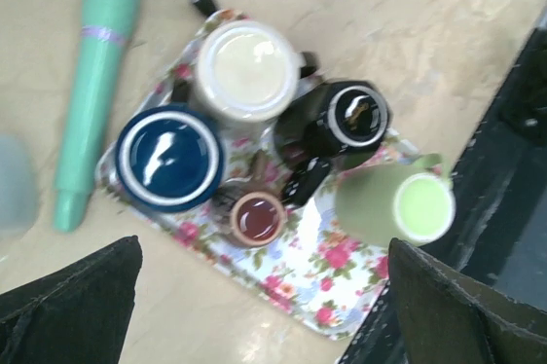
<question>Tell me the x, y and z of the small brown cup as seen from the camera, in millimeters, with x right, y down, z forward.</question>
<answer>(-30, 24, 322)</answer>
